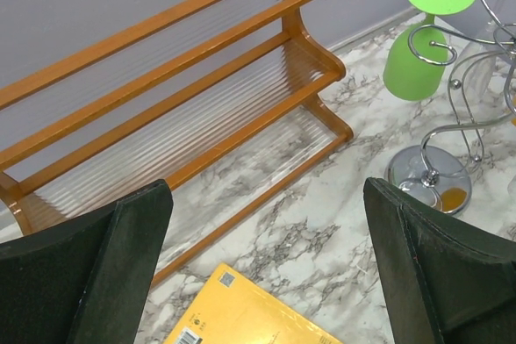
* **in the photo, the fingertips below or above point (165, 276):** above
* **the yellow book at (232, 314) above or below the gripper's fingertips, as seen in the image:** below
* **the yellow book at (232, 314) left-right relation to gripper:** left
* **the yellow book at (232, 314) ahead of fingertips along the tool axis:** 0.05 m
